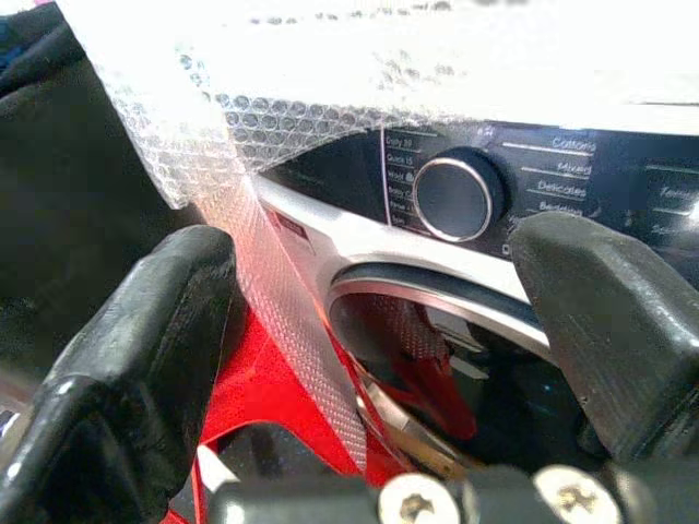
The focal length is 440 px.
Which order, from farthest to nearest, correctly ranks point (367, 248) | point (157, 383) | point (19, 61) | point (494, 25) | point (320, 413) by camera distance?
point (320, 413)
point (367, 248)
point (19, 61)
point (494, 25)
point (157, 383)

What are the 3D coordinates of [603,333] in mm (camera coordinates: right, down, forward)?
(41, 12, 71)

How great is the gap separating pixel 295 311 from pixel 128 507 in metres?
0.379

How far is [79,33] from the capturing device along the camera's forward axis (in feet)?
0.732

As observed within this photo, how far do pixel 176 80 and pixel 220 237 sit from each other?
0.171 meters

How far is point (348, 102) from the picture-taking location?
20.4 centimetres

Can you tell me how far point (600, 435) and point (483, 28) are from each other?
13.9 cm

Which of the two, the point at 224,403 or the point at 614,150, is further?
the point at 224,403

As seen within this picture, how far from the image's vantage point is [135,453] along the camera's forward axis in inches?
2.39

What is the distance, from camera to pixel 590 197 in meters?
0.191

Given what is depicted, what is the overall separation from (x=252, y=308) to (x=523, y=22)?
0.333 metres

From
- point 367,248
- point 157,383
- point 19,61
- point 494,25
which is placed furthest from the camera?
point 367,248

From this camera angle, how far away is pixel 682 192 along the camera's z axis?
16.3 centimetres

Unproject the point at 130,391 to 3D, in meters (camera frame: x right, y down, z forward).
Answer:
(-0.028, 0.017, 0.056)

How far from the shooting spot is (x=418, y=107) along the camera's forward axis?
19.4cm

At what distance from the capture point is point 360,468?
2.013 feet

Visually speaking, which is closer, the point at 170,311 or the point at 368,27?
the point at 170,311

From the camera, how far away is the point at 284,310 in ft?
1.409

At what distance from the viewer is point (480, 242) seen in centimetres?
26.0

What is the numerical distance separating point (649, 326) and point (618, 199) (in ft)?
0.475

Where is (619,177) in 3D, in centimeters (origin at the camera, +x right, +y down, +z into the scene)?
(10.8, -3.2, 17.7)

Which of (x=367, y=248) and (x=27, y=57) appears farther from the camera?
(x=367, y=248)

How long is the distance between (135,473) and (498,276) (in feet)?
0.802
